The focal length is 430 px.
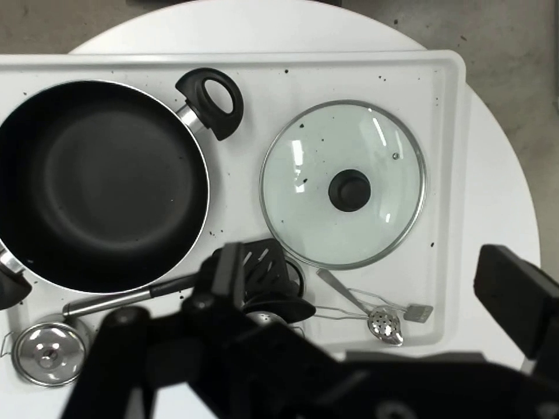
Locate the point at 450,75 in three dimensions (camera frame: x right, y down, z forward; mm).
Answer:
(247, -194, 618)

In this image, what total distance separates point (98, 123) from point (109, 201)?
0.353 ft

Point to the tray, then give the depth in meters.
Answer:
(453, 175), 0.650 meters

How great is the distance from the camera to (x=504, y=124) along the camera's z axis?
1539mm

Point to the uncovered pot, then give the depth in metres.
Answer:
(99, 183), 0.587 metres

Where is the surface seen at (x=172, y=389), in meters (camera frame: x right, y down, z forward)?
(-0.168, 0.283, 0.668)

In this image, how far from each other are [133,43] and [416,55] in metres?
0.384

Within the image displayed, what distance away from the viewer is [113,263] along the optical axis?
1.931 ft

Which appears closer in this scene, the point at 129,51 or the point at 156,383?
the point at 156,383

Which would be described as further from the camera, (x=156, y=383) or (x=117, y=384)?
(x=156, y=383)

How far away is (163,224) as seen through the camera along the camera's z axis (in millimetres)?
609

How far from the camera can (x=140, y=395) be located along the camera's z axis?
0.084m

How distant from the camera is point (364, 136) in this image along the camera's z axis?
630mm

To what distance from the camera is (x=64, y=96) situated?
1.657ft

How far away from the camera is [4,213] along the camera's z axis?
50.6 centimetres

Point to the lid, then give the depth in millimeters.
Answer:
[309, 204], 639 millimeters

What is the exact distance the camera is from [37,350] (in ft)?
1.907

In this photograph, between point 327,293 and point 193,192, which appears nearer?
point 193,192

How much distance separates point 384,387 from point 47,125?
56.9 centimetres

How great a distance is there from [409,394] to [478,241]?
2.201 ft
